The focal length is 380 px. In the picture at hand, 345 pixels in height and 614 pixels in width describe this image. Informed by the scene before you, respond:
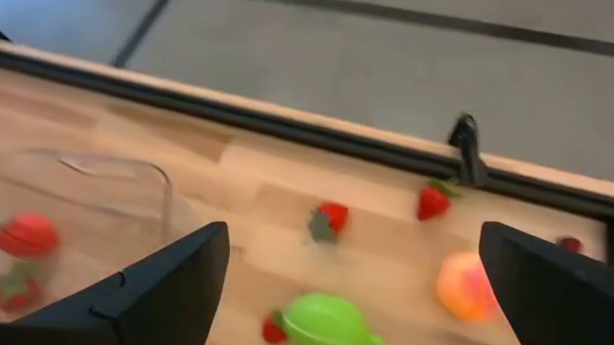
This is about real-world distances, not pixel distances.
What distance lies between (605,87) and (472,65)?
0.49m

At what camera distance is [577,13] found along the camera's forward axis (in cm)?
153.2

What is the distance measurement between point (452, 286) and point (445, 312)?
39 mm

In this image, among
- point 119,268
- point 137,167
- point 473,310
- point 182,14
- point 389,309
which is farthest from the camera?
point 182,14

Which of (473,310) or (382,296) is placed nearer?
(473,310)

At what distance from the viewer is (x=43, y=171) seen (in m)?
0.46

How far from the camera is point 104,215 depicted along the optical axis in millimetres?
420

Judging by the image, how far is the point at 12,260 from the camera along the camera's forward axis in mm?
411

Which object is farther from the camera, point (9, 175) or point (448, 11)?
point (448, 11)

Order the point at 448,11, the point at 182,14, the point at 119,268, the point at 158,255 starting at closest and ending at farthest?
the point at 158,255, the point at 119,268, the point at 448,11, the point at 182,14

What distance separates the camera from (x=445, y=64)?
4.909 feet

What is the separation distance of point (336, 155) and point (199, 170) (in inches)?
6.02

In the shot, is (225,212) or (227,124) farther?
(227,124)

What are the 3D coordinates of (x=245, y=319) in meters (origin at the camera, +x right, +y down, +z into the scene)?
(-0.056, 0.136, 0.353)

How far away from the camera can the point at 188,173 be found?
1.407 feet

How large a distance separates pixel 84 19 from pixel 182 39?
560 millimetres

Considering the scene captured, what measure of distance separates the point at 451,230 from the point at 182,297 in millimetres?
329

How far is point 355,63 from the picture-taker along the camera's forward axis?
5.107 feet

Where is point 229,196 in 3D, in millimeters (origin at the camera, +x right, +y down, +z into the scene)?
(-82, 25, 410)

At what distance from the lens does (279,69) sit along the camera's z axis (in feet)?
5.23

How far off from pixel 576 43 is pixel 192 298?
1848 mm

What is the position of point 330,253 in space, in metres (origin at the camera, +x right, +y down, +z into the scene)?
(0.024, 0.079, 0.368)

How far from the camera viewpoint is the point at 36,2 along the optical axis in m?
2.02
